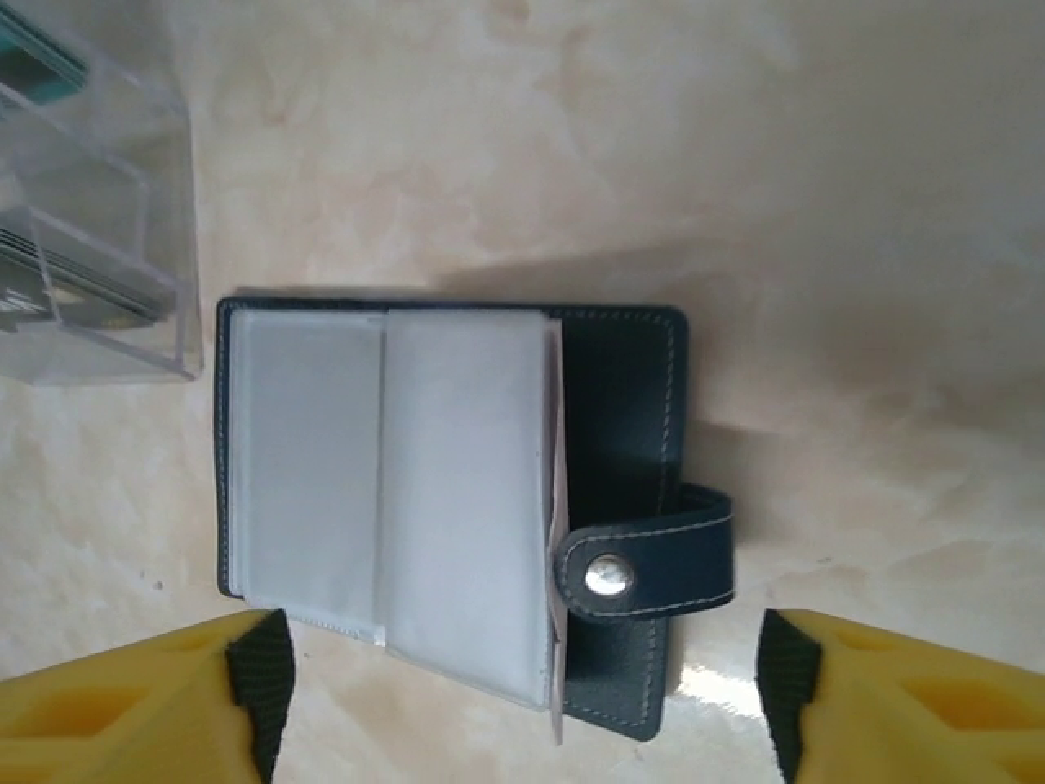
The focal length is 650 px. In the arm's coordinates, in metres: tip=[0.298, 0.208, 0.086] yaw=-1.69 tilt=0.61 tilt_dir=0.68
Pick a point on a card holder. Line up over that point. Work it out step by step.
Card holder: at (394, 508)
Going straight down, the gripper lands at: (623, 560)
Gap right in the image ≈ -0.072 m
Gap up in the image ≈ 0.000 m
Image right, in the arm's axes = (cos(yaw), sin(yaw)) = (cos(-1.69), sin(-1.69)) = (-0.119, -0.993)
Image up, in the arm's axes = (-sin(yaw), cos(yaw)) = (0.993, -0.119)
Move = gap right × image right + gap up × image up = -0.072 × (-0.119, -0.993) + 0.000 × (0.993, -0.119) = (0.009, 0.071) m
Goal = tip + move = (0.298, 0.208) + (0.009, 0.071) = (0.307, 0.279) m
Distance to move = √(0.009² + 0.071²) = 0.072 m
Already lined up (within 0.02 m)? 0.072 ≥ 0.02, so no
